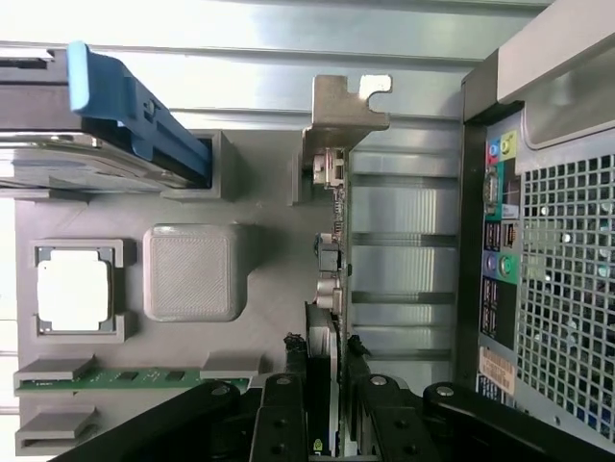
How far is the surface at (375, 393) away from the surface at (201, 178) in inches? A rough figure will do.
Approximately 6 inches.
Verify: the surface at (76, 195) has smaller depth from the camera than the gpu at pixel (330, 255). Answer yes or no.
No.
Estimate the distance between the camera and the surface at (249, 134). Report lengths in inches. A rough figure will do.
Approximately 10 inches.
